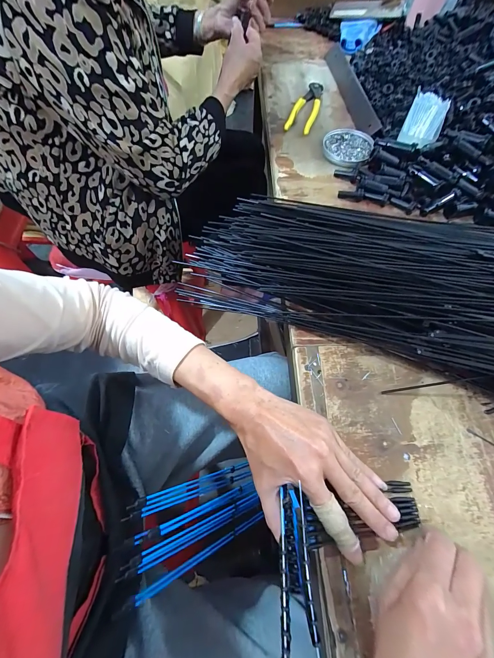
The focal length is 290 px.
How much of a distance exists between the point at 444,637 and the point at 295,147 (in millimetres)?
621

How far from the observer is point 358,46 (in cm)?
64.9

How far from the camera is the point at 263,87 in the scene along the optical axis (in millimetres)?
596

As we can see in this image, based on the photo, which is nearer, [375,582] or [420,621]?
[420,621]

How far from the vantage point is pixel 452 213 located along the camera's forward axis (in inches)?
17.04

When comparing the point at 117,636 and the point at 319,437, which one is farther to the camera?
the point at 117,636

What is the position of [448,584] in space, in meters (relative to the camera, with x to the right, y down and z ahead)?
(0.144, 0.183, 0.204)

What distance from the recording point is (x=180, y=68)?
1.520 meters

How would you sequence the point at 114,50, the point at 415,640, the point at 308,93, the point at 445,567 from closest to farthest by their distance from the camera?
the point at 415,640 → the point at 445,567 → the point at 114,50 → the point at 308,93

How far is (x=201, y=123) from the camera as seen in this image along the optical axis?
512 mm

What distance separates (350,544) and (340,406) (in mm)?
124

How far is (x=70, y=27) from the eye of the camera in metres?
0.344

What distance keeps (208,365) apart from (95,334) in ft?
0.480

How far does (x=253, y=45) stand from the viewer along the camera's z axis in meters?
0.558

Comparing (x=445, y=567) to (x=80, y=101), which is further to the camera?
(x=80, y=101)

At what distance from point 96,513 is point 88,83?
0.562 metres

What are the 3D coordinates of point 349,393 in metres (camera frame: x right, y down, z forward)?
(0.117, 0.074, 0.326)

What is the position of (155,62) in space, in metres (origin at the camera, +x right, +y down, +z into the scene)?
(-0.153, -0.445, 0.477)

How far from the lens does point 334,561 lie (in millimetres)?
258

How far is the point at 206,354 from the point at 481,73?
69.0 centimetres

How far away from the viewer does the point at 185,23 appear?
0.646 metres

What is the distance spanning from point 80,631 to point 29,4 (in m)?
0.698

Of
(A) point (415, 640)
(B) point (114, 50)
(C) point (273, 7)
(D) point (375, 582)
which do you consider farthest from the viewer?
(C) point (273, 7)
